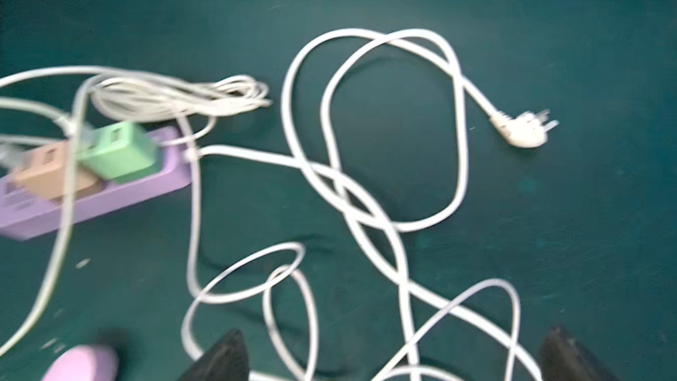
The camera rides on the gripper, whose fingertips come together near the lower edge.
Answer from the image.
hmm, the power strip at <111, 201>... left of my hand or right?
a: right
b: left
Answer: b
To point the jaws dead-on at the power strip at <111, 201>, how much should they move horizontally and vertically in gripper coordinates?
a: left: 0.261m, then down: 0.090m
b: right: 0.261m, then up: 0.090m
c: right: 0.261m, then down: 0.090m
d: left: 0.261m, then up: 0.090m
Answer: a
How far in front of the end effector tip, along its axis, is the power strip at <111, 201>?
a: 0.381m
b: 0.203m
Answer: b
